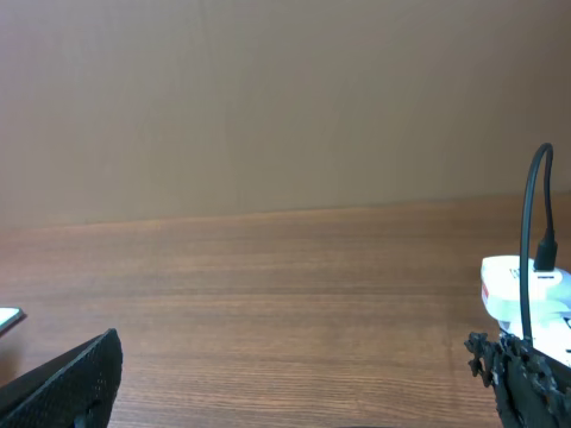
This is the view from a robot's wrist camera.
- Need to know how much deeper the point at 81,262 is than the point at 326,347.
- About 24.9 centimeters
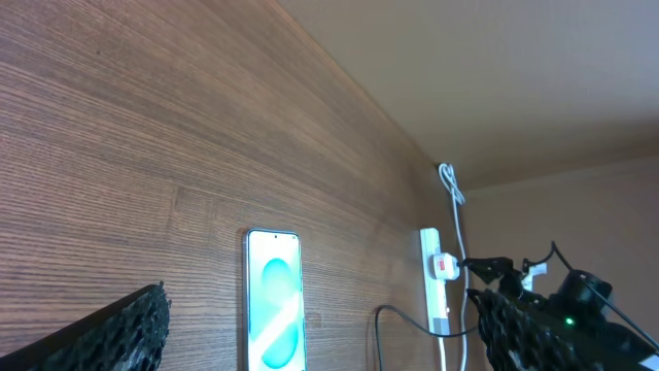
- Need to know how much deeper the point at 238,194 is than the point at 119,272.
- About 9.6 centimeters
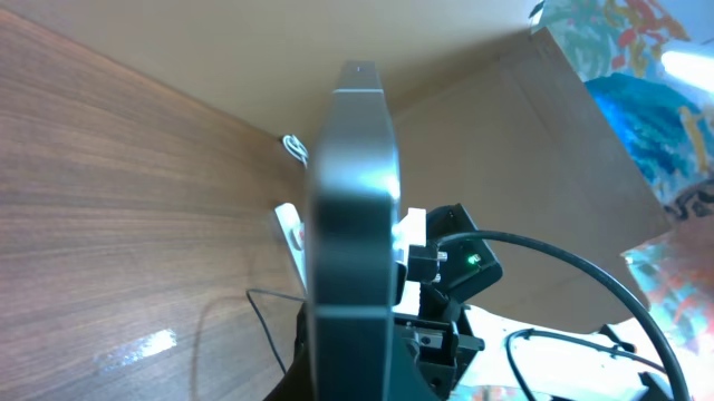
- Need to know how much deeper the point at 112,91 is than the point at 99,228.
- About 10.5 centimeters
